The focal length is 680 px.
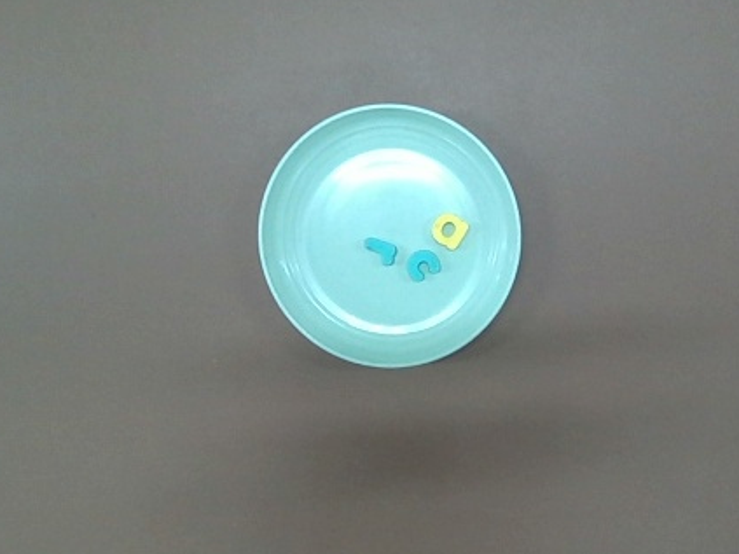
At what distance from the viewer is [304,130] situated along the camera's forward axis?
53.4 centimetres

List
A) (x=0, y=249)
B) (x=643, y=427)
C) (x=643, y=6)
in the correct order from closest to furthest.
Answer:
(x=643, y=6)
(x=643, y=427)
(x=0, y=249)

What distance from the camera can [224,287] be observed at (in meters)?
0.555

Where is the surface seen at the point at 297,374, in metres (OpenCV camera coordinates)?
(-0.057, 0.080, 0.556)

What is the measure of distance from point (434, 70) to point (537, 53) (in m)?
0.078

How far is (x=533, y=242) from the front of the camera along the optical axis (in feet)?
1.722

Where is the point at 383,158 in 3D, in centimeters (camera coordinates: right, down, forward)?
(1.2, -9.0, 52.4)

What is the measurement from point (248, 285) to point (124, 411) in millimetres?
152

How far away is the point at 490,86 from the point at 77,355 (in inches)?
15.56

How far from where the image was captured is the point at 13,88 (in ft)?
1.818

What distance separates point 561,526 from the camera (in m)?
0.547

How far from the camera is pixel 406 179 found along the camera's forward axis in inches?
20.67

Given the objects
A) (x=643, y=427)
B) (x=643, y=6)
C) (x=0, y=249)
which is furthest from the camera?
(x=0, y=249)

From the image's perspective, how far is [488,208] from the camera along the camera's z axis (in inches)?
20.29

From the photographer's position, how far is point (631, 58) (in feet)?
1.648

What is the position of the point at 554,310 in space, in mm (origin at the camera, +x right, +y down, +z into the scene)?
(148, 27, 529)

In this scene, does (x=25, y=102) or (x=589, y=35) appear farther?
(x=25, y=102)

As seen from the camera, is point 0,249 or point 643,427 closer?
point 643,427

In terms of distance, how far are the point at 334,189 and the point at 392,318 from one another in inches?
4.32

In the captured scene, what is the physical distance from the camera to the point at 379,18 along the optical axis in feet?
1.702

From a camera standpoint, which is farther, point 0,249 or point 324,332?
point 0,249

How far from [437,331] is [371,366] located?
0.193 feet

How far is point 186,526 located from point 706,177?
515 millimetres
